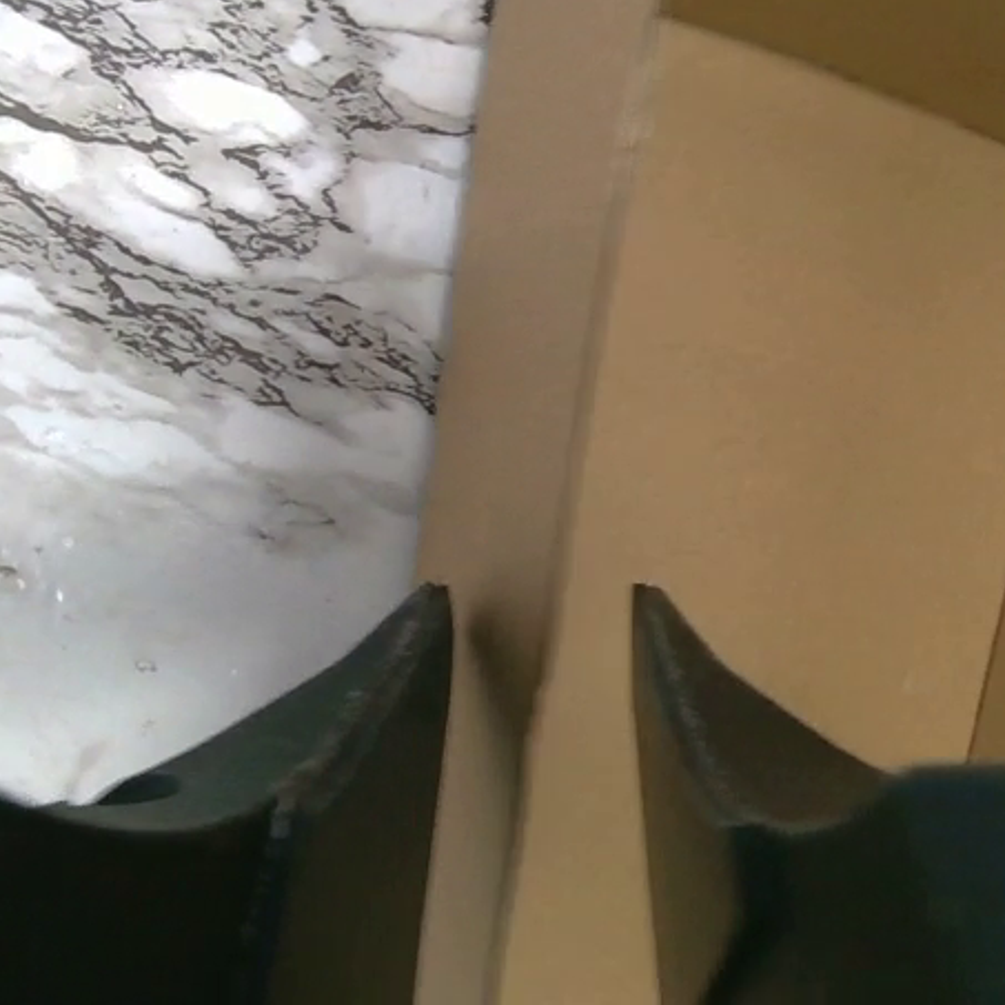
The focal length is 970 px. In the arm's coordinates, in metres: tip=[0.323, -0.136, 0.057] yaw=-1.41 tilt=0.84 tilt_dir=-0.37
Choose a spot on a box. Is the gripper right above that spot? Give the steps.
Box: pixel (972, 362)
Where the gripper would land: (435, 546)
Offset right in the picture ≈ 0.142 m
Offset up in the picture ≈ 0.033 m
Picture right, in the arm's axes = (cos(yaw), sin(yaw)) = (cos(-1.41), sin(-1.41)) = (0.160, -0.987)
Picture up, in the arm's axes = (-sin(yaw), cos(yaw)) = (0.987, 0.160)
Move = offset right × picture right + offset up × picture up = 0.142 × (0.160, -0.987) + 0.033 × (0.987, 0.160) = (0.055, -0.135) m
Target = tip + move = (0.323, -0.136) + (0.055, -0.135) = (0.378, -0.271) m
Length of the move = √(0.055² + (-0.135)²) = 0.146 m
Lined up (within 0.02 m)? 0.146 ≥ 0.02, so no
